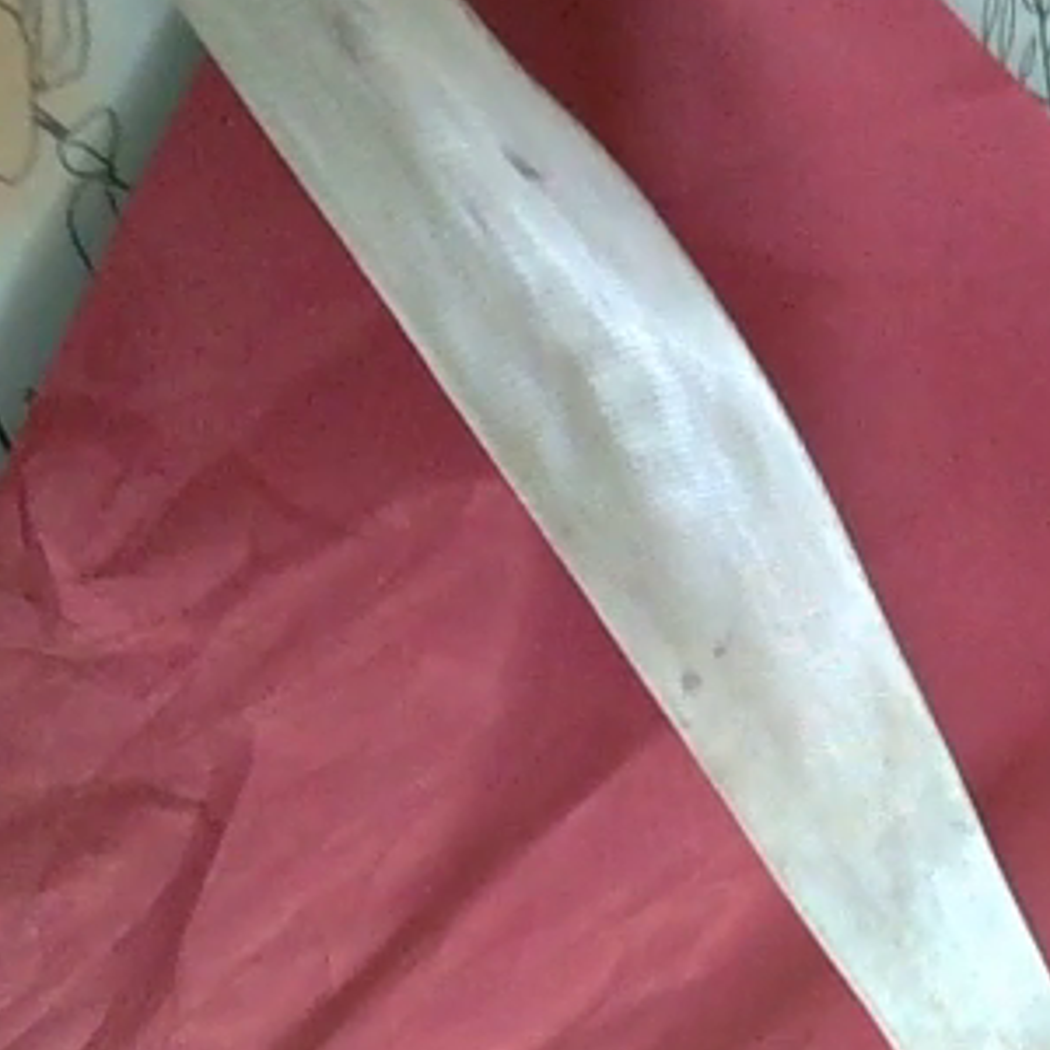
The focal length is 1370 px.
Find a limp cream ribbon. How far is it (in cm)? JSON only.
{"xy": [582, 344], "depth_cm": 11.5}
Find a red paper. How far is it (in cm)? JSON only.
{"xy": [264, 834], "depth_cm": 13.6}
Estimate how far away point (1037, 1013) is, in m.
0.20
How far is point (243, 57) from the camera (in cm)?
9.4
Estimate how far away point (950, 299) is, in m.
0.13
